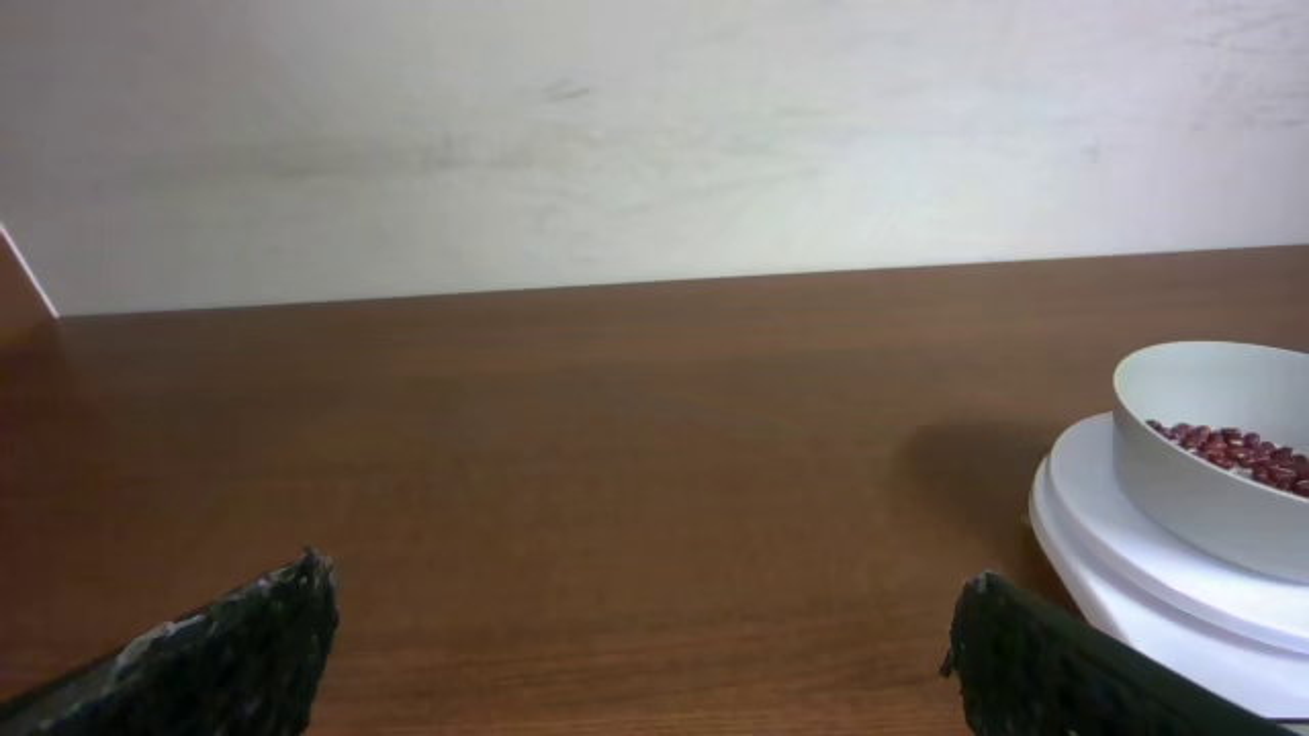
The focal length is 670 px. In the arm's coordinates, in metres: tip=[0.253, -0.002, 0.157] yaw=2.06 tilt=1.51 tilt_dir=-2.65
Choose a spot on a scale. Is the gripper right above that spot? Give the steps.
Scale: pixel (1211, 616)
Where the gripper would land: below the picture
Offset right in the picture: about 0.200 m
Offset up in the picture: about 0.101 m
Picture right, in the arm's axes = (cos(yaw), sin(yaw)) = (cos(2.06), sin(2.06)) = (-0.470, 0.883)
Picture up, in the arm's axes = (-sin(yaw), cos(yaw)) = (-0.883, -0.470)
Move = offset right * picture right + offset up * picture up = 0.200 * (-0.470, 0.883) + 0.101 * (-0.883, -0.470) = (-0.183, 0.129) m
Goal = tip + move = (0.253, -0.002) + (-0.183, 0.129) = (0.070, 0.127) m
Length of the move = sqrt((-0.183)^2 + 0.129^2) = 0.224 m
Lined up (within 0.02 m)? 0.224 >= 0.02, so no
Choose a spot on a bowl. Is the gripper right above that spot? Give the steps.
Bowl: pixel (1220, 385)
Where the gripper would land: below the picture
Offset right in the picture: about 0.264 m
Offset up in the picture: about 0.202 m
Picture right, in the arm's axes = (cos(yaw), sin(yaw)) = (cos(2.06), sin(2.06)) = (-0.470, 0.883)
Picture up, in the arm's axes = (-sin(yaw), cos(yaw)) = (-0.883, -0.470)
Move = offset right * picture right + offset up * picture up = 0.264 * (-0.470, 0.883) + 0.202 * (-0.883, -0.470) = (-0.302, 0.138) m
Goal = tip + move = (0.253, -0.002) + (-0.302, 0.138) = (-0.049, 0.136) m
Length of the move = sqrt((-0.302)^2 + 0.138^2) = 0.332 m
Lined up (within 0.02 m)? 0.332 >= 0.02, so no
